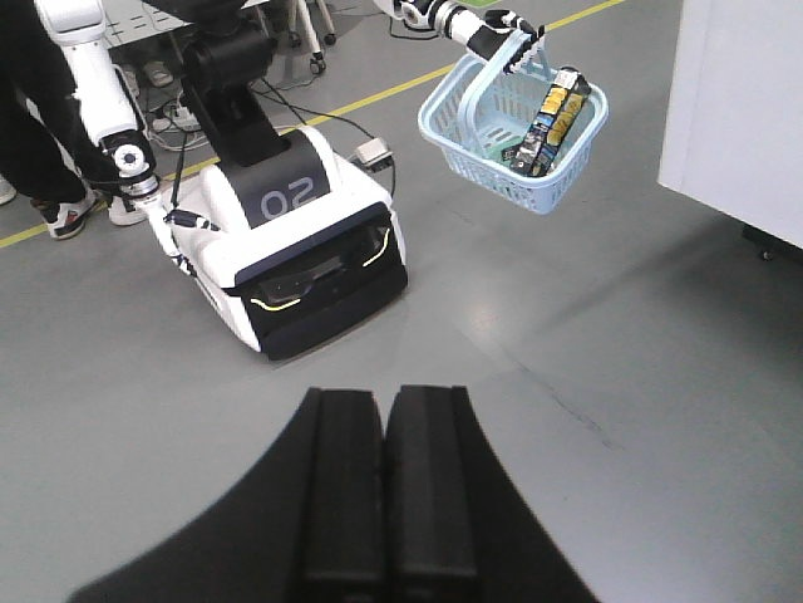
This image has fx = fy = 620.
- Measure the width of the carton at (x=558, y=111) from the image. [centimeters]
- about 6.3 cm
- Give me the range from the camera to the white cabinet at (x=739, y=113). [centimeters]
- about 95.9 cm
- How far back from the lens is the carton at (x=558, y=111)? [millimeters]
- about 1048 mm
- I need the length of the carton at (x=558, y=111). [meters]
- about 0.190 m
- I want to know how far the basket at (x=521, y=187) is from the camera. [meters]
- about 1.072 m
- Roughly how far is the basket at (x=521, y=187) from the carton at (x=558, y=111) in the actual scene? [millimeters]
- about 141 mm
